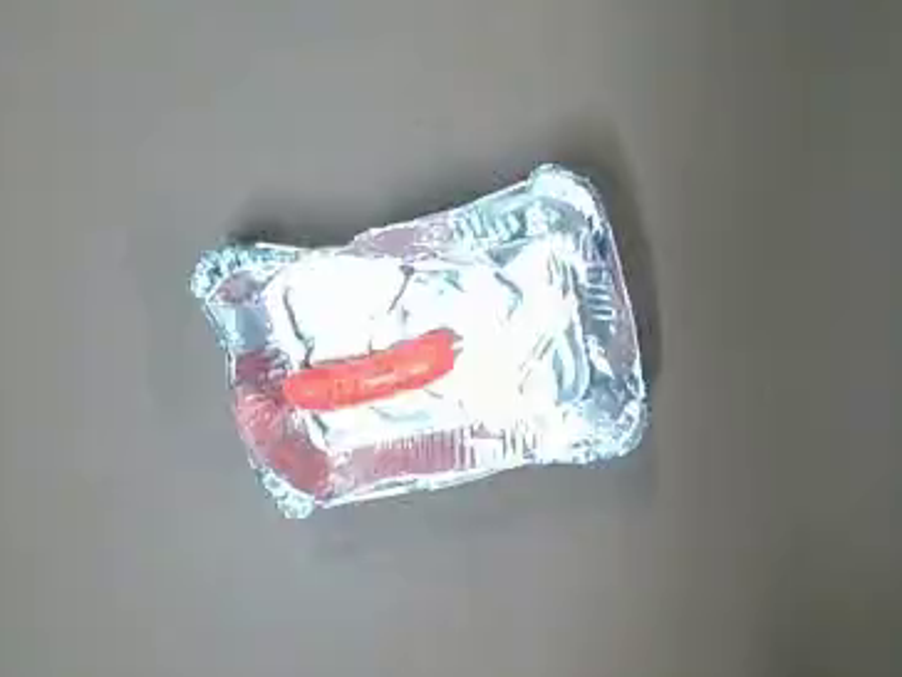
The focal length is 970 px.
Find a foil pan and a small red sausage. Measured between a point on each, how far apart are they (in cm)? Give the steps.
Foil pan: at (457, 345), depth: about 55.2 cm
Small red sausage: at (340, 383), depth: about 55.6 cm
Gap in the image plane: about 7.1 cm
Depth gap = 55.6 - 55.2 = 0.4 cm
Distance = sqrt(gap in the image plane^2 + depth gap^2) = sqrt(7.1^2 + 0.4^2) = 7.1 cm
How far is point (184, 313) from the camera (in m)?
0.558
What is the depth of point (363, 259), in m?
0.524
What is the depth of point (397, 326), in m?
0.548
